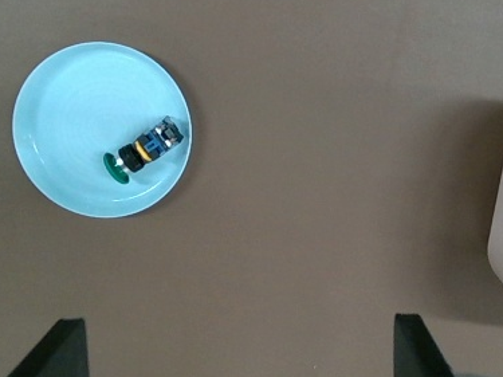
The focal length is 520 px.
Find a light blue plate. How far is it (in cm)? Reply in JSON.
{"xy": [98, 94], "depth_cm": 54.5}
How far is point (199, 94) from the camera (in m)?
0.55
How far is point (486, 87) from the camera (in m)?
0.56
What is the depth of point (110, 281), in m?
0.58
